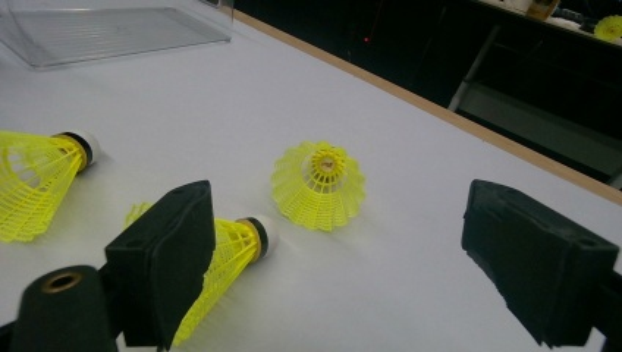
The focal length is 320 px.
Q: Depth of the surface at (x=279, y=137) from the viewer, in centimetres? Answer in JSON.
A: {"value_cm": 30.9}
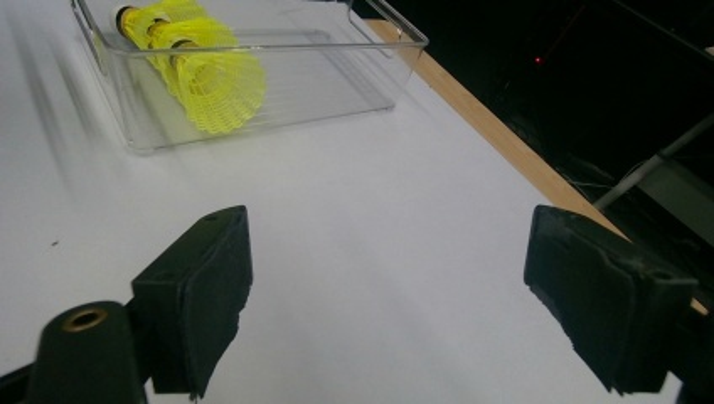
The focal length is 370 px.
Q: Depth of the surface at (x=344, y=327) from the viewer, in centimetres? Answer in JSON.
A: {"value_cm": 21.7}
